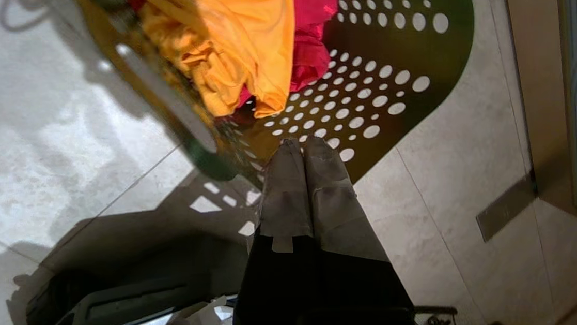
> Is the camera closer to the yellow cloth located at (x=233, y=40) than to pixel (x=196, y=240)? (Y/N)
Y
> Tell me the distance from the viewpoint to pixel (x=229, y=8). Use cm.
37.1 centimeters
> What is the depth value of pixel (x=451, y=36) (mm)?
351 millimeters
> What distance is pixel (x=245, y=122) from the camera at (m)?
0.515 meters
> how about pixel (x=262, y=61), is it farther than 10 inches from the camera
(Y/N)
Y
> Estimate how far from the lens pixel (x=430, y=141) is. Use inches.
31.6 inches
